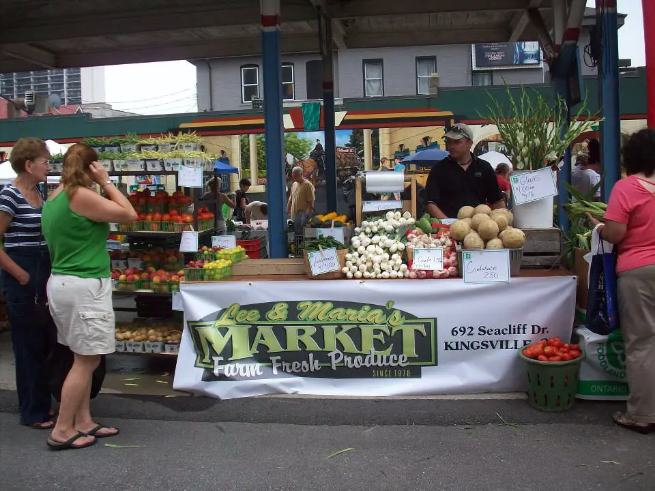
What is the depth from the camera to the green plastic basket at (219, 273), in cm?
475.4
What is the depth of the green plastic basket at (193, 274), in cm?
479.7
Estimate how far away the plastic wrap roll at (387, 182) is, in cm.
526.2
